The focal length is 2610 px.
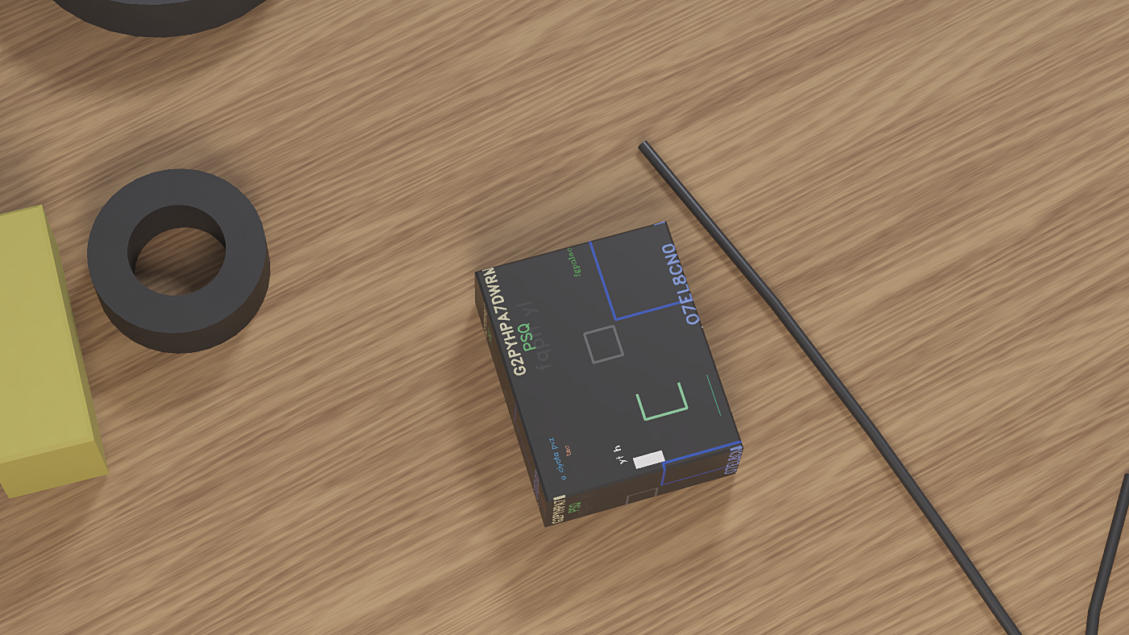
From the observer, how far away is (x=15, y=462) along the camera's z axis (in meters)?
0.807

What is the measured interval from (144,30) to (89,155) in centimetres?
4.8

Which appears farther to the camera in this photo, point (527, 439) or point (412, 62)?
point (412, 62)

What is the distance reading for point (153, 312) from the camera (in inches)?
33.12

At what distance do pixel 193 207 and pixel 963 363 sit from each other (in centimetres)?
25.9

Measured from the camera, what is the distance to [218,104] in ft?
2.918

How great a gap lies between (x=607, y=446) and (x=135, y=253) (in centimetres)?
17.3

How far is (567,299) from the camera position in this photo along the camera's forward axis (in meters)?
0.837

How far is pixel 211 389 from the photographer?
33.57 inches

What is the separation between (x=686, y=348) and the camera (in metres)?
0.833

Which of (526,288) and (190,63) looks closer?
(526,288)

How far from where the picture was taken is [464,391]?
855 millimetres

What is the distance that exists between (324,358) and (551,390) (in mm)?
82

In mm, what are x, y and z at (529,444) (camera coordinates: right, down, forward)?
(-11, 40, 820)

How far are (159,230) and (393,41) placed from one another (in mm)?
106

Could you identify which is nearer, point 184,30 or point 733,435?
point 733,435

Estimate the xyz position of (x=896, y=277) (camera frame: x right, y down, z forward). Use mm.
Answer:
(111, -13, 874)

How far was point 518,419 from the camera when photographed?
32.60 inches

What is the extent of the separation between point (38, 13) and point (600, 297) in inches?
8.87

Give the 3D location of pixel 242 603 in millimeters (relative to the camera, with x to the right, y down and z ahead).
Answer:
(-102, 91, 827)

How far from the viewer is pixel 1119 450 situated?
33.65 inches
